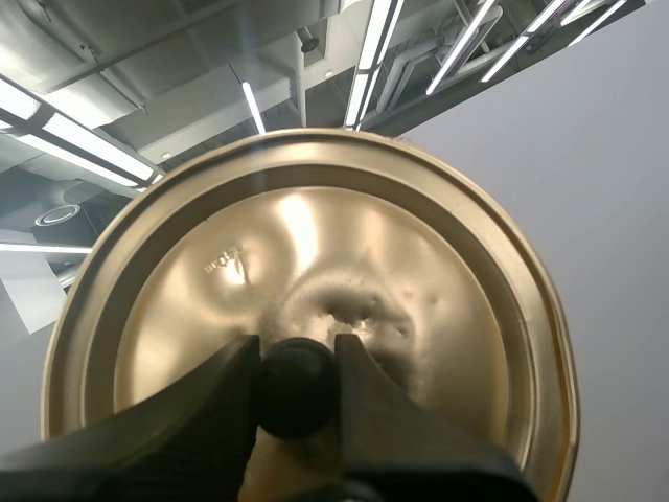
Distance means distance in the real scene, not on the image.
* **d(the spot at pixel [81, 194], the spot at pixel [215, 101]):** 3.9 ft.
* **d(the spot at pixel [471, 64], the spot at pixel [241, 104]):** 6.9 ft.
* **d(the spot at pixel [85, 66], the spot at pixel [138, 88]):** 1.0 ft.
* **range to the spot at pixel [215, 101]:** 9.4 ft.
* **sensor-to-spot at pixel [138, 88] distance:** 7.5 ft.
